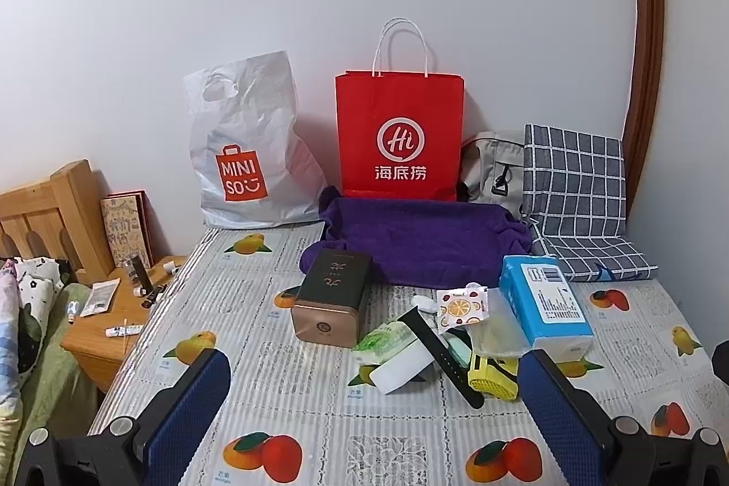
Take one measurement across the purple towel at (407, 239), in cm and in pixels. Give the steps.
Physical size ≈ 34.0 cm
Edge pixels: (325, 231), (528, 253)
Apparent size = √((528 - 325)² + (253 - 231)²) = 204 px
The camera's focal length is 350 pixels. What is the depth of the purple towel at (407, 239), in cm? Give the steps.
Distance = focal length · physical size / apparent size = 350 · 34.0 / 204 = 58.3 cm
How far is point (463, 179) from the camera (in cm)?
67.2
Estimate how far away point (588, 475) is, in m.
0.058
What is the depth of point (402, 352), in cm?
35.9
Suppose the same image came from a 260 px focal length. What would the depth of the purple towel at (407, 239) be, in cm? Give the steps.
Distance = focal length · physical size / apparent size = 260 · 34.0 / 204 = 43.3 cm
